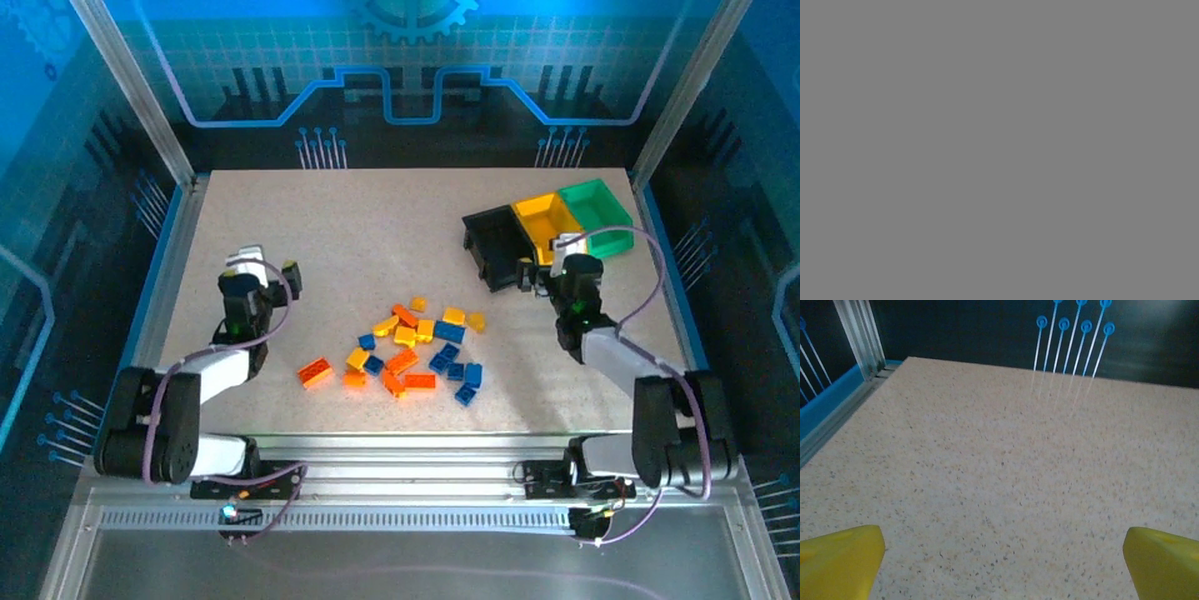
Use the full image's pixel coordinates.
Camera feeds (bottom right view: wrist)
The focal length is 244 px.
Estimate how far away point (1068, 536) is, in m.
0.228
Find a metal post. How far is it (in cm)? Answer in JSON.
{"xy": [859, 334], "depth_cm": 43.3}
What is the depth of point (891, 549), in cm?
21.2
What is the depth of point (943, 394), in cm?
39.0
